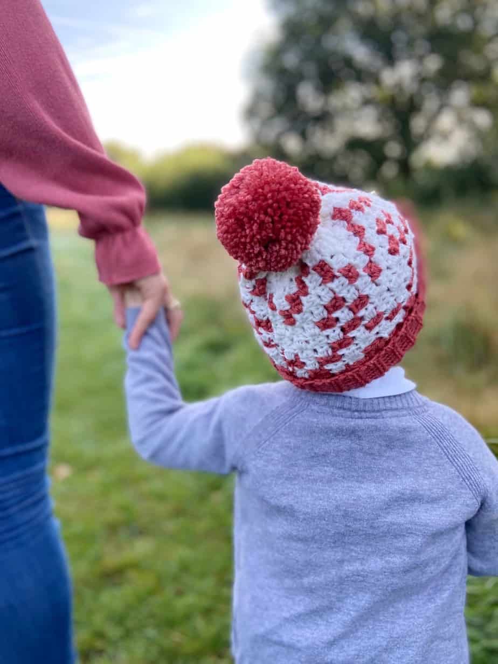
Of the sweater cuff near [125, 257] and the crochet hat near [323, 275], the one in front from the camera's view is the crochet hat.
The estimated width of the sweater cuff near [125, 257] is 7.3 centimetres.
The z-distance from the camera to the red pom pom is 95.0 centimetres.
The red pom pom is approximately 9.7 centimetres in width.
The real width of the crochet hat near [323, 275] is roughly 18.3 centimetres.
